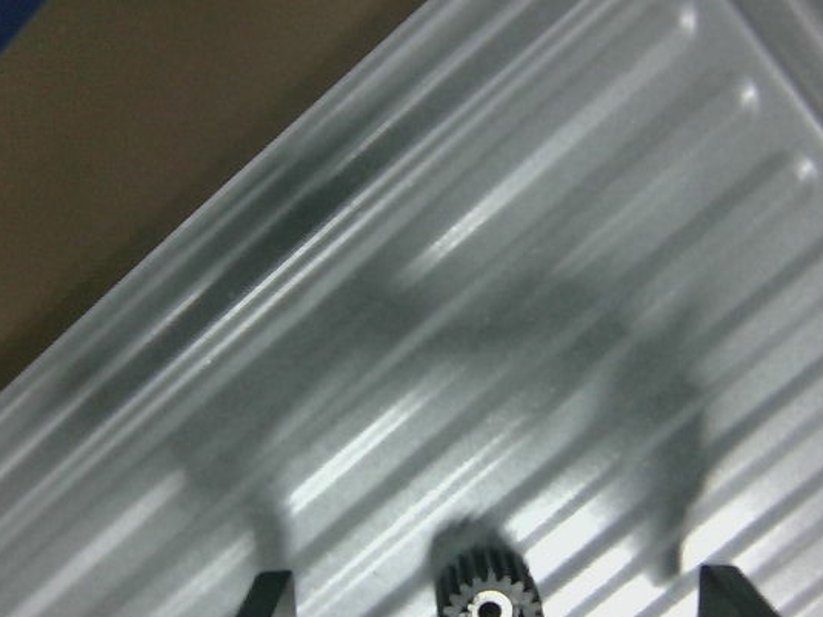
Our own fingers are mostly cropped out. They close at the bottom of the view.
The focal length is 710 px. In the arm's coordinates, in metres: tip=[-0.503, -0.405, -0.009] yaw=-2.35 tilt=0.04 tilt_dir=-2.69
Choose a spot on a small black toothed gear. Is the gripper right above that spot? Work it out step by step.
Small black toothed gear: pixel (489, 608)
Where the gripper would land: (494, 595)
Error right in the picture ≈ -0.003 m
Error up in the picture ≈ 0.004 m
Picture right, in the arm's axes = (cos(yaw), sin(yaw)) = (cos(-2.35), sin(-2.35)) = (-0.703, -0.711)
Picture up, in the arm's axes = (-sin(yaw), cos(yaw)) = (0.711, -0.703)
Move = error right × picture right + error up × picture up = -0.003 × (-0.703, -0.711) + 0.004 × (0.711, -0.703) = (0.005, -0.001) m
Target = tip + move = (-0.503, -0.405) + (0.005, -0.001) = (-0.498, -0.406) m
Length of the move = √(0.005² + (-0.001)²) = 0.005 m
Lined up (within 0.02 m)? 0.005 < 0.02, so yes
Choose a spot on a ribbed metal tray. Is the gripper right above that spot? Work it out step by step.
Ribbed metal tray: pixel (571, 282)
Where the gripper would land: (494, 595)
Error right in the picture ≈ 0.015 m
Error up in the picture ≈ 0.070 m
Picture right, in the arm's axes = (cos(yaw), sin(yaw)) = (cos(-2.35), sin(-2.35)) = (-0.703, -0.711)
Picture up, in the arm's axes = (-sin(yaw), cos(yaw)) = (0.711, -0.703)
Move = error right × picture right + error up × picture up = 0.015 × (-0.703, -0.711) + 0.070 × (0.711, -0.703) = (0.039, -0.060) m
Target = tip + move = (-0.503, -0.405) + (0.039, -0.060) = (-0.464, -0.465) m
Length of the move = √(0.039² + (-0.060)²) = 0.072 m
Lined up (within 0.02 m)? 0.072 ≥ 0.02, so no
